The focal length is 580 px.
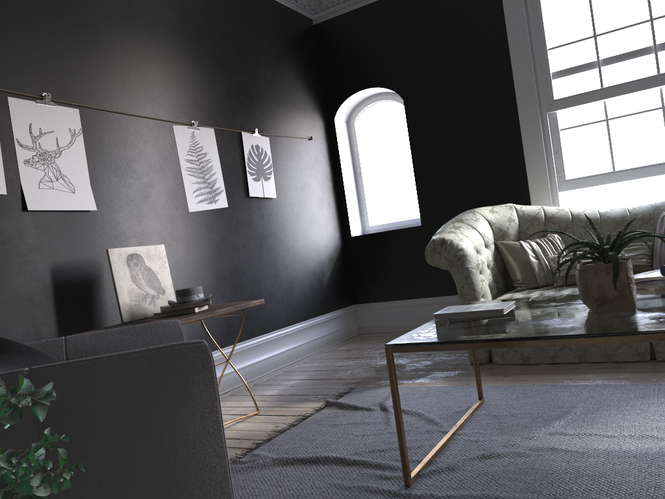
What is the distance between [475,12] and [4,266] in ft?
15.2

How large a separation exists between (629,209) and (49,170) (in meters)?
4.16

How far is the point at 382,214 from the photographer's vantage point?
654 cm

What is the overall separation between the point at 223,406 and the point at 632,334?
2.87 meters

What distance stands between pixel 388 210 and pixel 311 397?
312 centimetres

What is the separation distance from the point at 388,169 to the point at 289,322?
87.1 inches

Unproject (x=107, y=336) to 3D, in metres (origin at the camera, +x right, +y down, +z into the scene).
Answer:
(-0.73, 0.25, 1.88)

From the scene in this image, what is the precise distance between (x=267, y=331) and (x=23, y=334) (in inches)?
86.6

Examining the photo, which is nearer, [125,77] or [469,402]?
[469,402]

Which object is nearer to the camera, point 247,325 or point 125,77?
point 125,77

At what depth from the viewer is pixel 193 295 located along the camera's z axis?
3380mm

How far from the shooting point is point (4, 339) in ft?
5.45

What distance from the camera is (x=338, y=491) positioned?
228 cm

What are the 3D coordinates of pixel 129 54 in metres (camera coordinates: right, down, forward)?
(-1.42, -1.44, 4.03)

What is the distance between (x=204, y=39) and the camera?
187 inches

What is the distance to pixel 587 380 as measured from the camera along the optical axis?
10.9ft

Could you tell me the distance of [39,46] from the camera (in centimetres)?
343

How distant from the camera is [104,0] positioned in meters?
3.90

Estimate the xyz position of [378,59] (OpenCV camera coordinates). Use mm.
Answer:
(481, -2115, 6045)

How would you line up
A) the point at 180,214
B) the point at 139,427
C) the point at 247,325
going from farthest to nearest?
the point at 247,325 → the point at 180,214 → the point at 139,427

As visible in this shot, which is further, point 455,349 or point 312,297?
point 312,297

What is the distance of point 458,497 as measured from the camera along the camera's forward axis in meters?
2.07

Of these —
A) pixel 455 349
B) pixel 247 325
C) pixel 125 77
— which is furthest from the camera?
pixel 247 325
